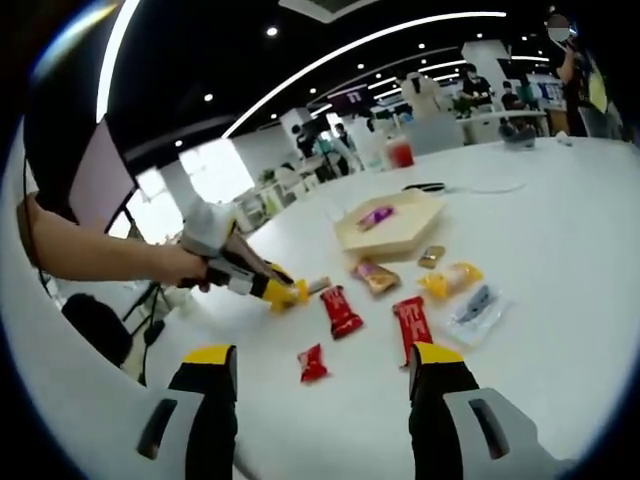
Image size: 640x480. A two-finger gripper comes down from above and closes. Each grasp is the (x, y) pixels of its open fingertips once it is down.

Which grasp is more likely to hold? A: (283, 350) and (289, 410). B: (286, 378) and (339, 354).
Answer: B

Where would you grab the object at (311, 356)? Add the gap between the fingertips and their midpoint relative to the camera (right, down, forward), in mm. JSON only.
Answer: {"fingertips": [[303, 339], [324, 395]], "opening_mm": 87, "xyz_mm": [-12, 125, 203]}

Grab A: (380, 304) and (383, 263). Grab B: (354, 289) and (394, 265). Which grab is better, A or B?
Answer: B

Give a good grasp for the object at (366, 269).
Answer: [[358, 287], [389, 267]]

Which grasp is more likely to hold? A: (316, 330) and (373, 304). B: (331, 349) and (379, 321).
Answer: A

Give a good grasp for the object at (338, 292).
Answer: [[321, 318], [356, 301]]

